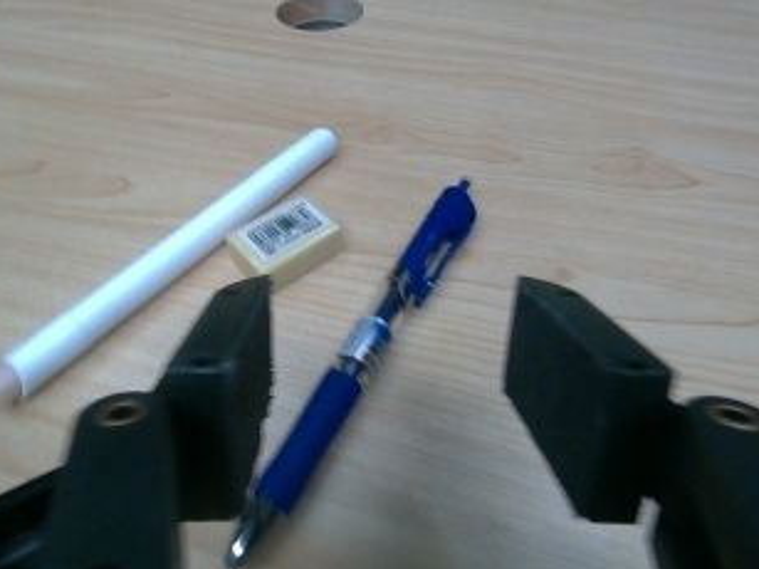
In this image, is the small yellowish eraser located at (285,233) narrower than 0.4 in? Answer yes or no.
No
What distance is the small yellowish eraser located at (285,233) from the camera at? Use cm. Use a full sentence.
The range from the camera to the small yellowish eraser located at (285,233) is 17.6 cm.
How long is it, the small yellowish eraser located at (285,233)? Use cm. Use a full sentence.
The longest side of the small yellowish eraser located at (285,233) is approximately 3.4 cm.
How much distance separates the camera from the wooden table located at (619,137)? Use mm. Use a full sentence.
The wooden table located at (619,137) lies at roughly 225 mm from the camera.
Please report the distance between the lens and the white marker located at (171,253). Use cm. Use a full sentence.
From the lens, the white marker located at (171,253) is about 17.5 cm away.
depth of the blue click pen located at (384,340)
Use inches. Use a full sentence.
The estimated depth of the blue click pen located at (384,340) from the camera is 6.1 in.
